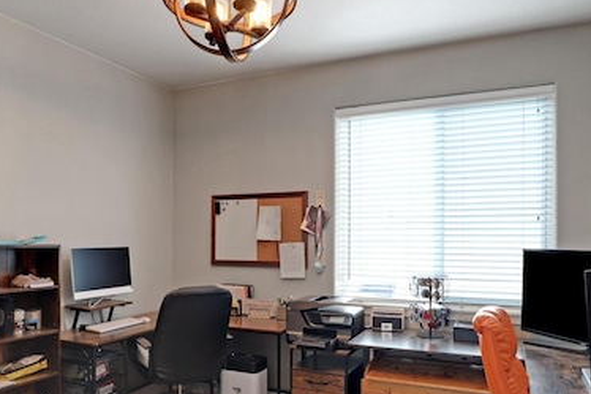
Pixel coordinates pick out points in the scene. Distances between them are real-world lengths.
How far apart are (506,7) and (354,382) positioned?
8.50 ft

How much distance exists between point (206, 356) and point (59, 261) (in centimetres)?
114

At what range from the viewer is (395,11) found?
2961 mm

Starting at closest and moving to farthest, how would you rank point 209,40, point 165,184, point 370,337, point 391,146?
point 209,40
point 370,337
point 391,146
point 165,184

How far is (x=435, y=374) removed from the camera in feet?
9.52

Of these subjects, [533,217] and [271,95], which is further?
[271,95]

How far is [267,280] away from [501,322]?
251 cm

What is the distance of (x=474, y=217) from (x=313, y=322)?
1.35 m

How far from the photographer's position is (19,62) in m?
3.11

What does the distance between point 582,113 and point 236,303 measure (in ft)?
9.40

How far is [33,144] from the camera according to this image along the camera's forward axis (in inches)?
124

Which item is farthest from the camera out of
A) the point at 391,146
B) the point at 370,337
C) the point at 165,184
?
the point at 165,184

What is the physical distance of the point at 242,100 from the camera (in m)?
4.15

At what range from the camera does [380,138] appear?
3.67m

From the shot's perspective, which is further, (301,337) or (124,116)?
(124,116)

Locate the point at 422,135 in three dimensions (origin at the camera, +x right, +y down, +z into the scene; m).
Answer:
(0.94, -0.44, 3.53)

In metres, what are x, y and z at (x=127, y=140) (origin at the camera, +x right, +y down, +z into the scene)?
(-1.40, -0.46, 3.94)

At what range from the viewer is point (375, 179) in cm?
366

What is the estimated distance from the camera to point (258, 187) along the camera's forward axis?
158 inches

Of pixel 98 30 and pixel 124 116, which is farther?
pixel 124 116

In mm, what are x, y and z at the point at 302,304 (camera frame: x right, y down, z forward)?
(52, 788, 3327)

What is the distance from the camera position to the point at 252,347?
395cm

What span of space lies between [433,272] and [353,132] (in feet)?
4.12
